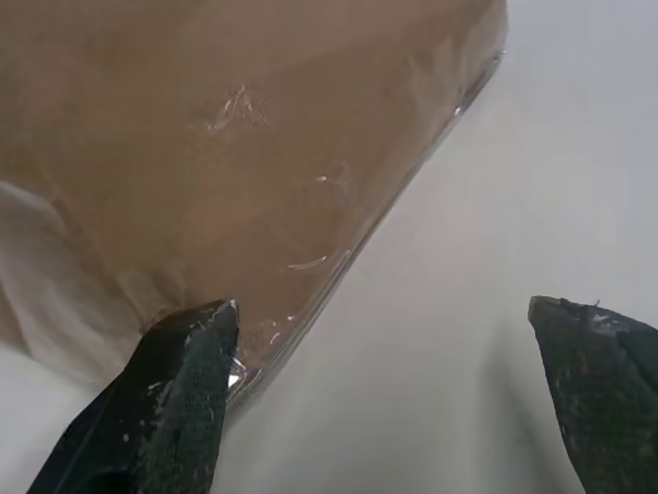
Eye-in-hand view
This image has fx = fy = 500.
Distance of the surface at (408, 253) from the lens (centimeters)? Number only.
14.2
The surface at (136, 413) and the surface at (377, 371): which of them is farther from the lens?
surface at (377, 371)
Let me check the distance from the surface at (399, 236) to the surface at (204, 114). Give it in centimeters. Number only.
7.3
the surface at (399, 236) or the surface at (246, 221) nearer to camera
surface at (246, 221)
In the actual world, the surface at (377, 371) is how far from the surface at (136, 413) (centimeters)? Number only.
6.5
